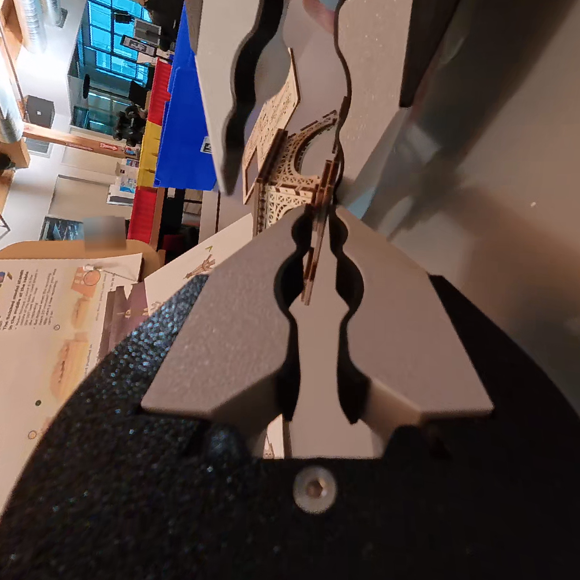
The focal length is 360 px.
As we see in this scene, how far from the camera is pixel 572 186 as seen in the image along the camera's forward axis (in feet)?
0.332

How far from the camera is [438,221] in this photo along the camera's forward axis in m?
0.151

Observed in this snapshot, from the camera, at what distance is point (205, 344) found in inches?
3.16

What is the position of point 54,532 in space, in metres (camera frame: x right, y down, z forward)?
(-0.032, 0.032, 0.056)

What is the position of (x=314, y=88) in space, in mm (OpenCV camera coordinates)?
(23, -177, 288)

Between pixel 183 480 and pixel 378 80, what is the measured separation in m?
0.125

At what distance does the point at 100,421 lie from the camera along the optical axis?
68 mm

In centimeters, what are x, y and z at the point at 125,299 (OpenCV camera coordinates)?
(-19.5, 0.6, 45.1)

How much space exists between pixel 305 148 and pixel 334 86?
12.0 cm

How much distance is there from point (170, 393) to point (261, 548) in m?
0.032

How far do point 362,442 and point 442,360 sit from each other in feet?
0.444

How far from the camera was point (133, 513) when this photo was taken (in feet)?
0.176

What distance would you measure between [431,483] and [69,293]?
0.537 metres

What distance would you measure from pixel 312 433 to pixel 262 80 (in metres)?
0.210

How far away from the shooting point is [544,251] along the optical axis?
0.109 metres

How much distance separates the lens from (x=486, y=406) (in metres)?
0.065

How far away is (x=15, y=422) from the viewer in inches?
18.06

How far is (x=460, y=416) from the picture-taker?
6.5 cm
